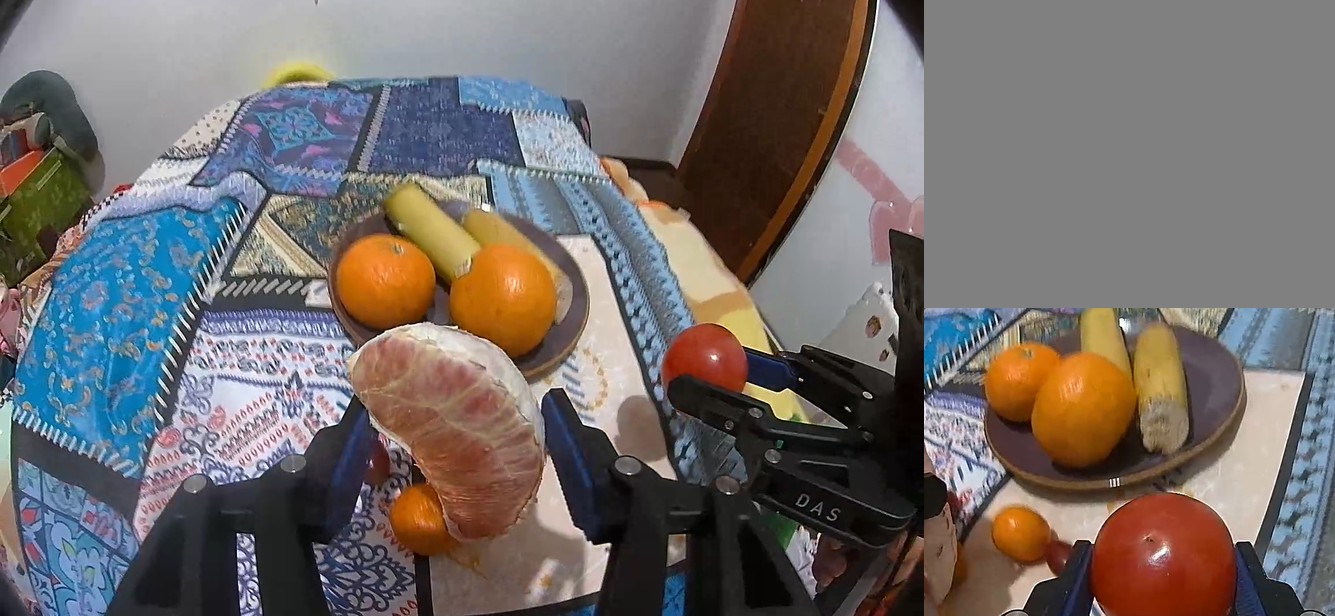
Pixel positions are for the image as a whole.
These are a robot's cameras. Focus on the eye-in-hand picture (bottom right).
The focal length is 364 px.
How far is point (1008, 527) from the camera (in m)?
0.18
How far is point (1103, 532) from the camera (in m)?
0.11
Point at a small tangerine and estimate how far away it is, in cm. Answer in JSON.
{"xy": [1021, 534], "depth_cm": 17.8}
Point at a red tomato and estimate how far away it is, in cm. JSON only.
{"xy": [1164, 568], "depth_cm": 9.5}
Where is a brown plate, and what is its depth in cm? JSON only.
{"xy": [1218, 374], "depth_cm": 25.7}
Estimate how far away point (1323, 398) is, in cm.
23.7
